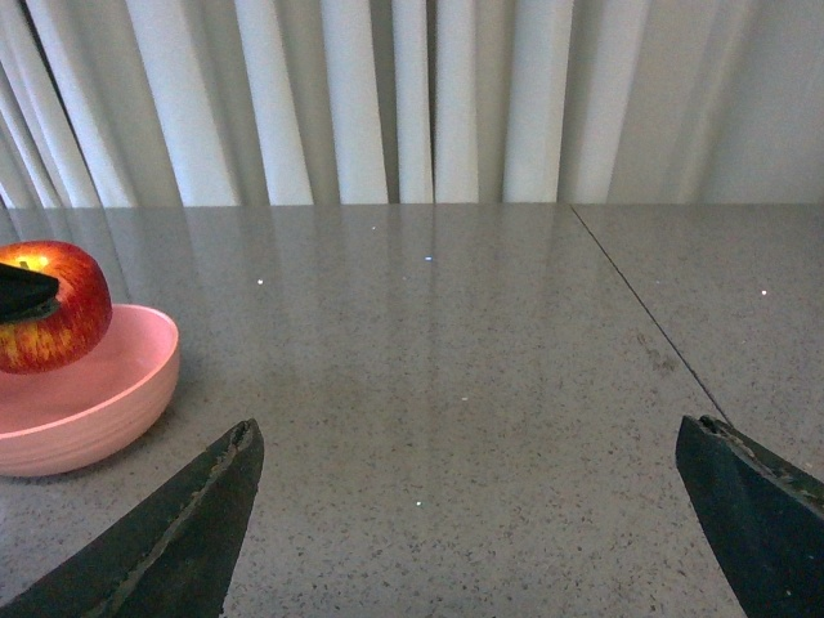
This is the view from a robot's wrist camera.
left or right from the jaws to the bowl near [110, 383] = Left
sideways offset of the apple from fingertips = 21 centimetres to the left
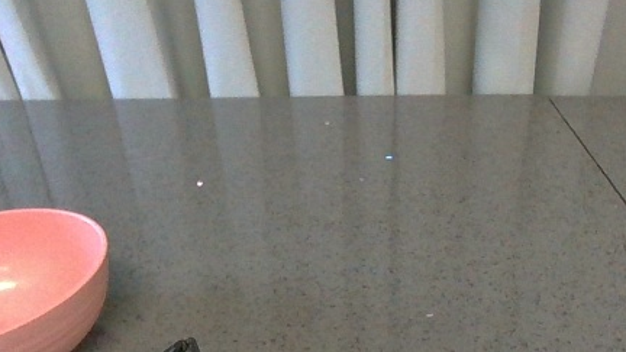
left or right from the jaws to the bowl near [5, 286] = Left
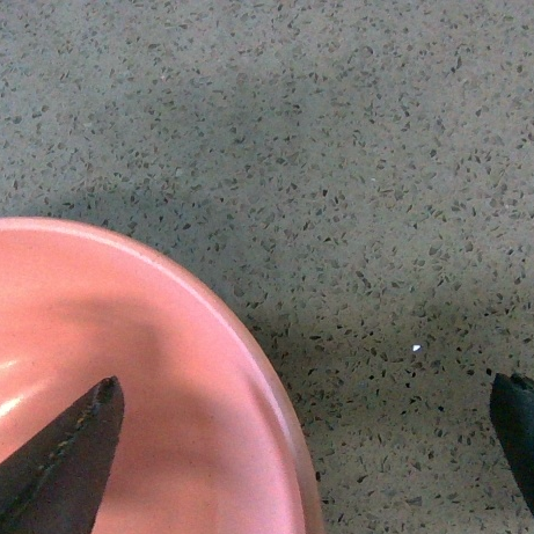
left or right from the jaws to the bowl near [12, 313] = Left
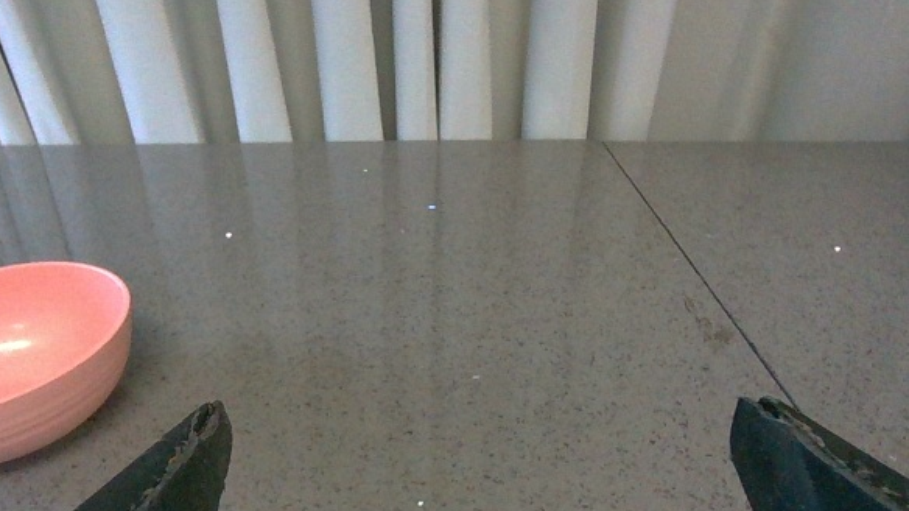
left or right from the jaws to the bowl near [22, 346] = Left
